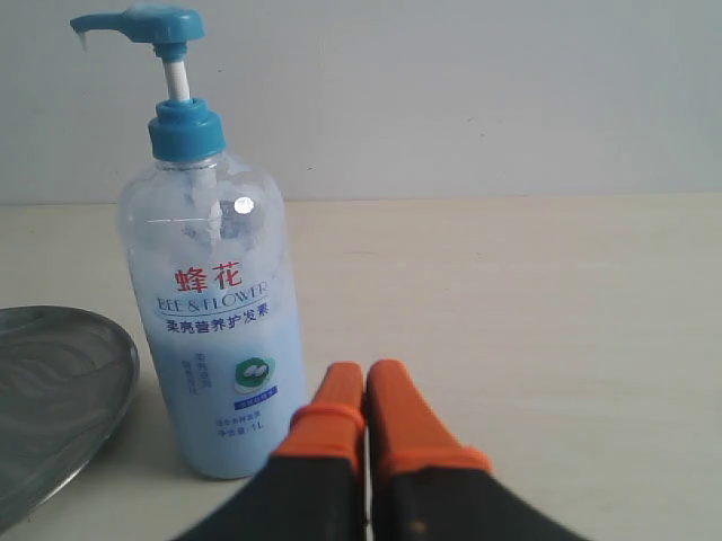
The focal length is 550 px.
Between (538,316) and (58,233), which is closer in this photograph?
(538,316)

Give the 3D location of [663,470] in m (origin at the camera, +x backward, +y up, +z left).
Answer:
(-0.336, -0.132, -0.182)

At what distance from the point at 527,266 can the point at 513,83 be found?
216 mm

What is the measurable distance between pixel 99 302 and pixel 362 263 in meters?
0.255

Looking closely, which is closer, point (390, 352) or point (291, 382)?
point (291, 382)

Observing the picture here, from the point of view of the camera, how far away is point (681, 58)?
59.3 cm

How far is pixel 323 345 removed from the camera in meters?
0.457

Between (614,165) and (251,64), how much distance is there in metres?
0.440

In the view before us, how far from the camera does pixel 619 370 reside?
413 millimetres

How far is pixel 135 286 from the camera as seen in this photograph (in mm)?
290

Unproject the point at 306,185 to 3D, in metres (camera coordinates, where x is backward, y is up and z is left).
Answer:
(-0.714, 0.083, 0.068)

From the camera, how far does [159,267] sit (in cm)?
27.3

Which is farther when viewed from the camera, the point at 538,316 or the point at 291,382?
the point at 538,316

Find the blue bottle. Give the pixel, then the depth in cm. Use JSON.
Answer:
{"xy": [214, 326], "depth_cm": 28.7}

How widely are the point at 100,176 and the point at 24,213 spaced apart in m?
0.106

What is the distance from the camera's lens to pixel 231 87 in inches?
25.85

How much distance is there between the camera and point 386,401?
0.318ft

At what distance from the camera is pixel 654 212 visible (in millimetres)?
635
